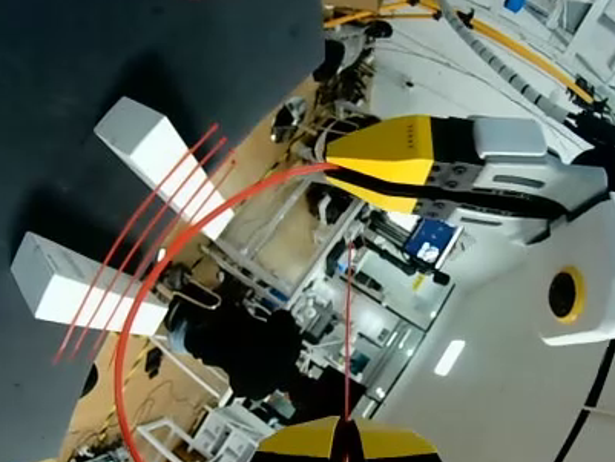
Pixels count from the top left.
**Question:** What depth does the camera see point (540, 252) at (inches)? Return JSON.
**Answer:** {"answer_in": 5.7}

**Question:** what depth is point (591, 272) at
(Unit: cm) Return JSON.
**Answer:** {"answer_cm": 10.1}

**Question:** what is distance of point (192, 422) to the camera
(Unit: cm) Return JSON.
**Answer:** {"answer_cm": 383.0}

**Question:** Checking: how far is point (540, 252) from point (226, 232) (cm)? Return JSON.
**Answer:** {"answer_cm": 234.6}

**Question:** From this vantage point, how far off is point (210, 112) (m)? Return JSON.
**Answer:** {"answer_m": 0.536}

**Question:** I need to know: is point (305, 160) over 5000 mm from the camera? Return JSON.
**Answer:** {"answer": false}

